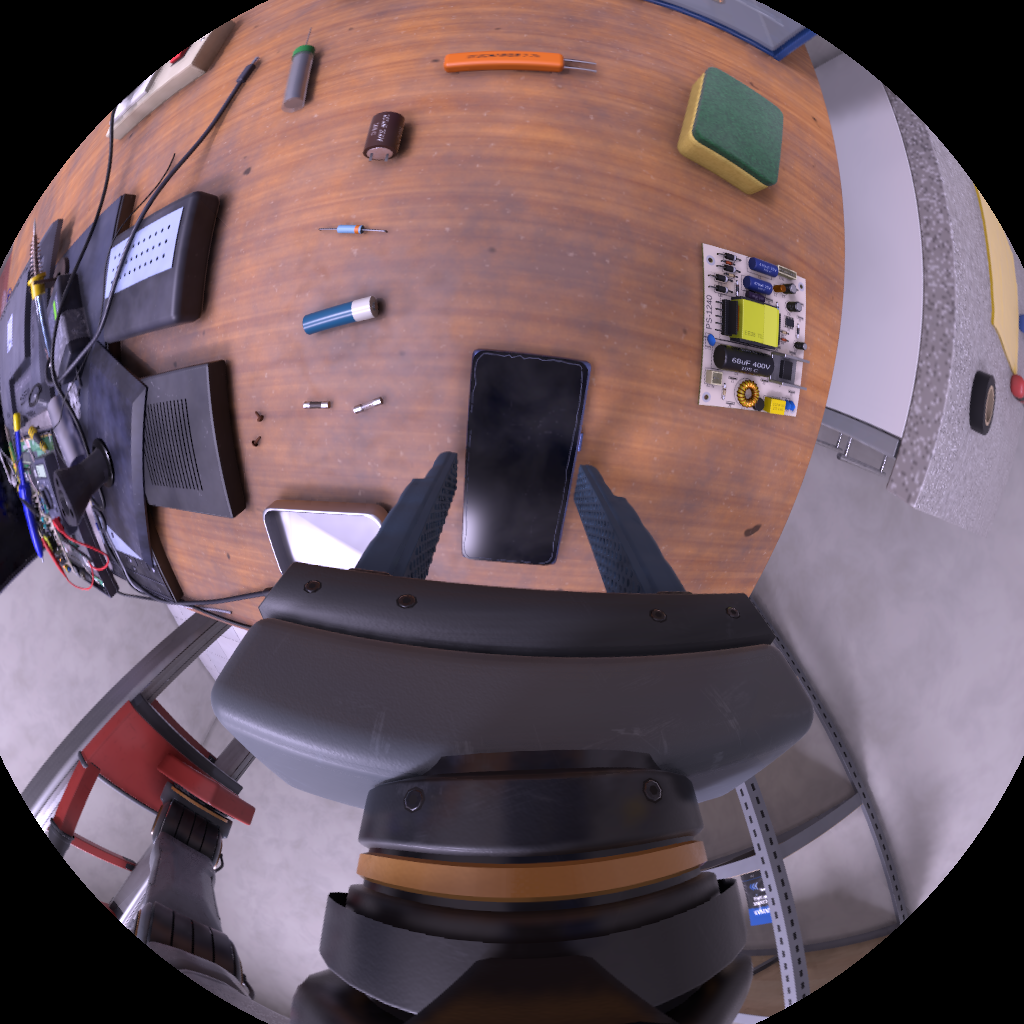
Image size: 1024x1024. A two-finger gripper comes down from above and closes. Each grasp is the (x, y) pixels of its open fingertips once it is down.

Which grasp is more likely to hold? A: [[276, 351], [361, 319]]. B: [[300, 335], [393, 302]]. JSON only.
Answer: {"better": "B", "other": "finger_hits_object"}

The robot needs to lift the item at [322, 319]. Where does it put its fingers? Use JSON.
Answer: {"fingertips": [[340, 290], [346, 342]]}

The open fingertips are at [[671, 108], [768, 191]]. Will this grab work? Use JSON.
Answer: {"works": true}

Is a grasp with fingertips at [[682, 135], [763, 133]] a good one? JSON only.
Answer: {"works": false, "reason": "too_narrow"}

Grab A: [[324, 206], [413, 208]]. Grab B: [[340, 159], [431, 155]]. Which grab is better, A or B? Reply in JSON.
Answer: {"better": "B", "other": "misses"}

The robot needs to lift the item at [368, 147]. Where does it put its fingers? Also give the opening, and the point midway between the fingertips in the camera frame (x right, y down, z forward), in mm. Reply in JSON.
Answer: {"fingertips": [[357, 147], [419, 140]], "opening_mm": 43, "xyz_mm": [-78, -232, 113]}

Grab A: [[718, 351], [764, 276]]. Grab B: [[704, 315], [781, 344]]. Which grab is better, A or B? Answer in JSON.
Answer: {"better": "B", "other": "blocked"}

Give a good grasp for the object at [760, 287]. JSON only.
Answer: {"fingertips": [[696, 303], [782, 309]]}

